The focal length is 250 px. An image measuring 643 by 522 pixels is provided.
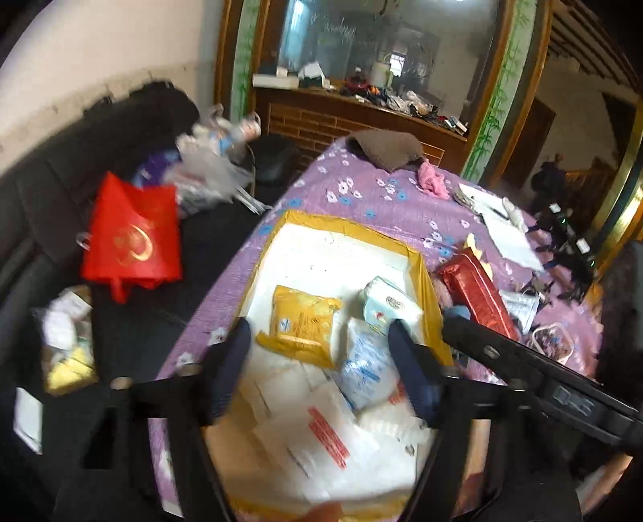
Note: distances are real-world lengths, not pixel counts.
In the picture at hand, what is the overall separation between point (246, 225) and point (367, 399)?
2.509ft

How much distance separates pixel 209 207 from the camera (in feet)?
2.802

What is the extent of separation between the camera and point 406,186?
552 millimetres

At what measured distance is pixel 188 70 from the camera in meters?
1.010

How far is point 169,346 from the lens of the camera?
480mm

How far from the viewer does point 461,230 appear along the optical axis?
18.00 inches

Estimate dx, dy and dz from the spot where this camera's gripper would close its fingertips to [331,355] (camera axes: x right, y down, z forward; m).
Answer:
(0.011, 0.045, 0.073)

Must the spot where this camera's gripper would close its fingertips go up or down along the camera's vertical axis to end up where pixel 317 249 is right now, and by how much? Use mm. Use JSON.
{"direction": "up", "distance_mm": 51}

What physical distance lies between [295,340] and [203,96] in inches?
70.37

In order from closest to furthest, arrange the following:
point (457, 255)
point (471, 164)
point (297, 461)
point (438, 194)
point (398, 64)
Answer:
point (297, 461) → point (457, 255) → point (438, 194) → point (398, 64) → point (471, 164)

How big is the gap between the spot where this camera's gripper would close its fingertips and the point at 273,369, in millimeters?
89

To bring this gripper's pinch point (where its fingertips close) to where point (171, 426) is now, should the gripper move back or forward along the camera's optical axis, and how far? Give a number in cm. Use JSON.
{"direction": "back", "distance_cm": 8.3}

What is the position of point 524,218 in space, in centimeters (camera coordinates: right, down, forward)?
(68.9, -15.0, 61.1)

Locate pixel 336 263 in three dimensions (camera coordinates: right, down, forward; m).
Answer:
(0.021, 0.000, 0.303)

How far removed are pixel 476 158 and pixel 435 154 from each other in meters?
0.347

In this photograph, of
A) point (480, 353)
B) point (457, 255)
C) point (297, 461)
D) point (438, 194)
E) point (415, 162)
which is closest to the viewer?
point (480, 353)

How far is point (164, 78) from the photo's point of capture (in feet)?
2.877

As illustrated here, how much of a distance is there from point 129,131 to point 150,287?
712mm

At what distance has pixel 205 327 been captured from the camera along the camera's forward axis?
0.223m

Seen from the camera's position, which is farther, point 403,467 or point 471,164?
point 471,164

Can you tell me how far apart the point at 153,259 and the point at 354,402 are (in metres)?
0.569

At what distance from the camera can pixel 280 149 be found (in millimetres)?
1129

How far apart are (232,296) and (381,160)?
49.6cm

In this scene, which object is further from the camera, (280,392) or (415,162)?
(415,162)

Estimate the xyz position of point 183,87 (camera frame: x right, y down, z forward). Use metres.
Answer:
(-0.831, -1.073, 1.051)

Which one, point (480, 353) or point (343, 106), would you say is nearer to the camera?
point (480, 353)

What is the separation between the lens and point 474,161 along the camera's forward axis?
1209 millimetres
